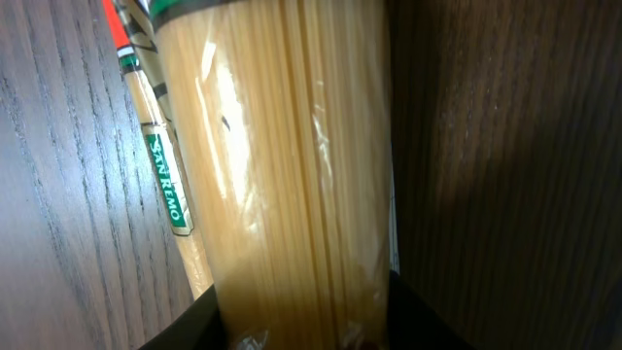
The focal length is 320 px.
Prompt: From this vantage point, how far off is the spot at (512, 215)? Report lengths in centimeters.
Response: 9.8 cm

Prompt: Judge whether the spot at (503, 137) lies more than 3.7 cm away from the camera.
Response: yes

Prompt: Estimate the distance between the camera and the spot at (129, 249). Report lengths in centimeters.
Response: 11.4 cm

Prompt: If I'm looking through this camera, how far away is the spot at (405, 219)? Report lengths in centimeters.
Response: 10.1 cm

Prompt: What distance is the spot at (487, 19) from the camera at? Report lengths in centimeters.
Response: 8.3 cm

Prompt: Compute the depth of the spot at (128, 328) in camera coordinates. Report lengths in centimeters.
Response: 12.4 cm

Prompt: how far away is the spot at (582, 313) from the spot at (503, 137)
Report lengths in centimeters.
Response: 6.9 cm

